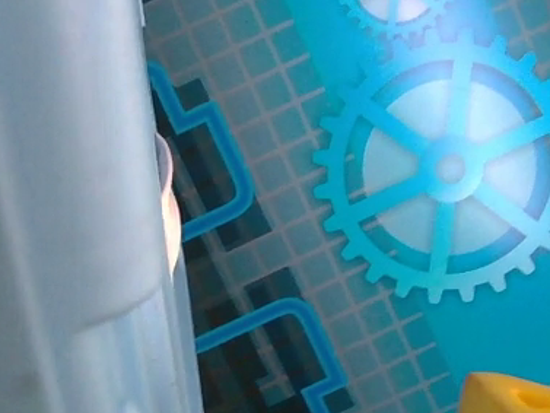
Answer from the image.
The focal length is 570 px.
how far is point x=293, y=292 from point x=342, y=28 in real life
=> roughly 27.8cm
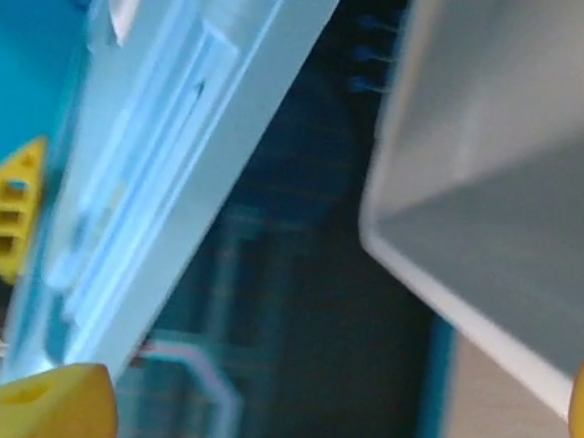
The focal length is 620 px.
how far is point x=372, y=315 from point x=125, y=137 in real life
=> roughly 53.2cm
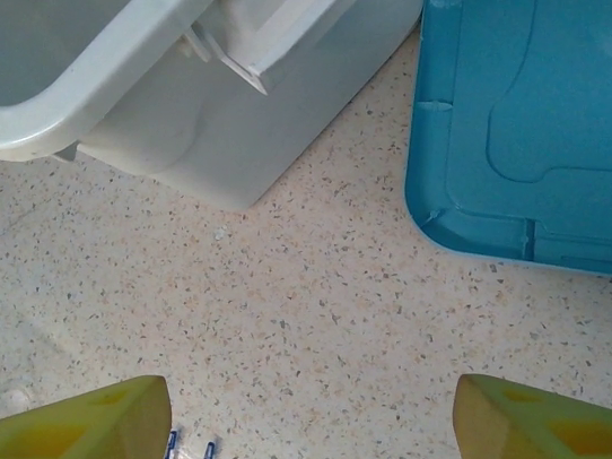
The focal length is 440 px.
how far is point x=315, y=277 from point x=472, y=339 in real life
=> roughly 9.4cm
